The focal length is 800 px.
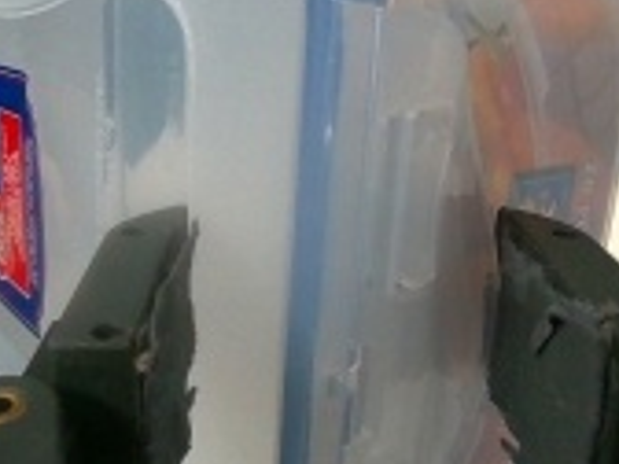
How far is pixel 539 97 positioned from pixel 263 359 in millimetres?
53

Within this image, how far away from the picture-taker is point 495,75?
0.100 m

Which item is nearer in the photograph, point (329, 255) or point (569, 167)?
point (329, 255)

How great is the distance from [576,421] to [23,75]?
140mm

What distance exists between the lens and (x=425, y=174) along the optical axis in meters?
0.087

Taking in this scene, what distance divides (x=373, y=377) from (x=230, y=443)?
21 millimetres

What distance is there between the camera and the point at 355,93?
3.16 inches

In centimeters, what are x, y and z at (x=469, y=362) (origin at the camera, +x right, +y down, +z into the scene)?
(2.0, 1.7, 10.4)

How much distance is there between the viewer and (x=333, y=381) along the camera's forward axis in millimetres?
88

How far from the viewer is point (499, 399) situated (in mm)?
99

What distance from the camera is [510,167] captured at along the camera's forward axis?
0.109 m

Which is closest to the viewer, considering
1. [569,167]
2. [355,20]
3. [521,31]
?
[355,20]

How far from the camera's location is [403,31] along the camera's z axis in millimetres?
81

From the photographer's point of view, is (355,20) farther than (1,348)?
No

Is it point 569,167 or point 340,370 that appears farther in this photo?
point 569,167

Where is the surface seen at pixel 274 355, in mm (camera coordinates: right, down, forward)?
(-4, 14, 91)

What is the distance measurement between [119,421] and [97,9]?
0.277 ft

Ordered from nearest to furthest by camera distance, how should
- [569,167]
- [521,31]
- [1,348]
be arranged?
1. [521,31]
2. [569,167]
3. [1,348]

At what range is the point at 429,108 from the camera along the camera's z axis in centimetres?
8.5

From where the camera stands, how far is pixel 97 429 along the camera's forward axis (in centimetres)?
7.0

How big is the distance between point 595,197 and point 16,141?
0.406ft

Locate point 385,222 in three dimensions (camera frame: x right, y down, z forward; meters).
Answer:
(0.008, -0.001, 0.086)

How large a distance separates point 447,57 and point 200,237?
0.039m
